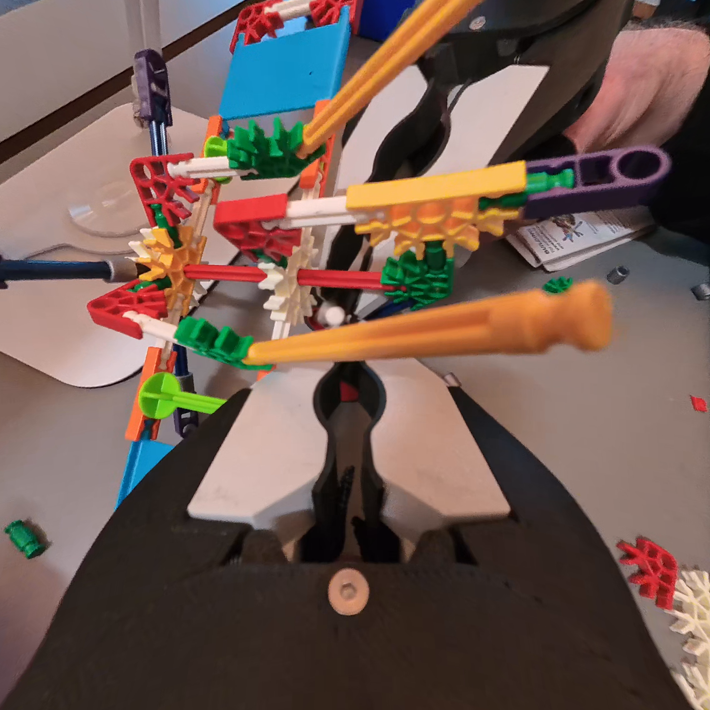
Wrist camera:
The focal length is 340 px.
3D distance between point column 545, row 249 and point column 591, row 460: 14.2 centimeters
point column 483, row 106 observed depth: 11.9 centimeters
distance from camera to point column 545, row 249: 23.7 centimeters
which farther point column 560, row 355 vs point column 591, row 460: Point column 560, row 355
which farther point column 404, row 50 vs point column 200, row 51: Point column 200, row 51
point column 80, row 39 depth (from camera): 32.4 centimeters
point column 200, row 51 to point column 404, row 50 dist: 39.0 centimeters
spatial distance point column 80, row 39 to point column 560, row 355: 50.9 centimeters
